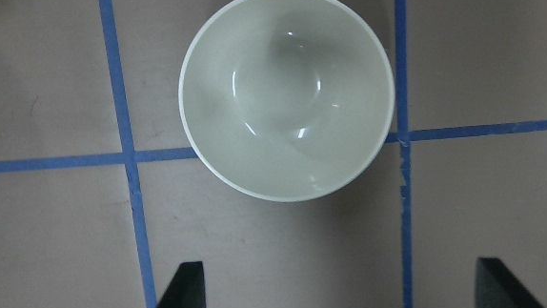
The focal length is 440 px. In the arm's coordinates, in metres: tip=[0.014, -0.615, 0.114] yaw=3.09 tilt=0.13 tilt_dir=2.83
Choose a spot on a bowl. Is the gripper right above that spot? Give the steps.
Bowl: at (288, 94)
Spot straight below the gripper: (294, 162)
Error right in the picture ≈ -0.002 m
Error up in the picture ≈ 0.047 m
Picture right, in the arm's axes = (cos(yaw), sin(yaw)) = (cos(3.09), sin(3.09)) = (-0.999, 0.052)
Picture up, in the arm's axes = (-sin(yaw), cos(yaw)) = (-0.052, -0.999)
Move = error right × picture right + error up × picture up = -0.002 × (-0.999, 0.052) + 0.047 × (-0.052, -0.999) = (0.000, -0.047) m
Target = tip + move = (0.014, -0.615) + (0.000, -0.047) = (0.014, -0.662) m
Distance to move = √(0.000² + (-0.047)²) = 0.047 m
Lined up (within 0.02 m)? 0.047 ≥ 0.02, so no
